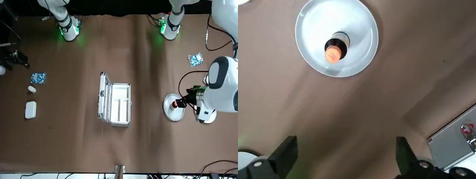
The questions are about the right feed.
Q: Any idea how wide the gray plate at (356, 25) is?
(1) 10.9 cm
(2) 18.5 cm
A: (2)
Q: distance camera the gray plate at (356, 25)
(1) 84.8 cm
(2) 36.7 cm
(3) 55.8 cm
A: (2)
